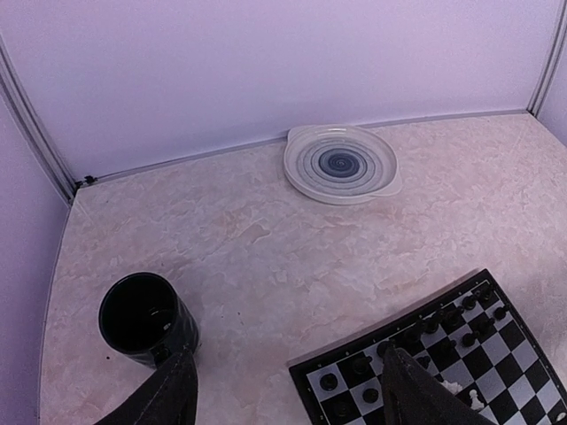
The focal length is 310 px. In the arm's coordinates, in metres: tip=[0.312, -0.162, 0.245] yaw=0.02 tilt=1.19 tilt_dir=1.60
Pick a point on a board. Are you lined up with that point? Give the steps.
Board: at (505, 365)
Spot straight below the gripper: (294, 419)
Error right in the picture ≈ 0.241 m
Error up in the picture ≈ 0.019 m
Picture right, in the arm's axes = (cos(yaw), sin(yaw)) = (cos(0.02), sin(0.02)) = (1.000, 0.020)
Picture up, in the arm's axes = (-sin(yaw), cos(yaw)) = (-0.020, 1.000)
Move = error right × picture right + error up × picture up = 0.241 × (1.000, 0.020) + 0.019 × (-0.020, 1.000) = (0.241, 0.024) m
Goal = tip + move = (0.312, -0.162) + (0.241, 0.024) = (0.553, -0.138) m
Length of the move = √(0.241² + 0.024²) = 0.242 m
Lined up (within 0.02 m)? 0.242 ≥ 0.02, so no
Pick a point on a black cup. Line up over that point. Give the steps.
Black cup: at (146, 323)
Spot straight below the gripper: (294, 419)
Error right in the picture ≈ -0.170 m
Error up in the picture ≈ 0.101 m
Picture right, in the arm's axes = (cos(yaw), sin(yaw)) = (cos(0.02), sin(0.02)) = (1.000, 0.020)
Picture up, in the arm's axes = (-sin(yaw), cos(yaw)) = (-0.020, 1.000)
Move = error right × picture right + error up × picture up = -0.170 × (1.000, 0.020) + 0.101 × (-0.020, 1.000) = (-0.172, 0.098) m
Goal = tip + move = (0.312, -0.162) + (-0.172, 0.098) = (0.140, -0.064) m
Length of the move = √((-0.172)² + 0.098²) = 0.198 m
Lined up before the move (within 0.02 m)? 0.198 ≥ 0.02, so no
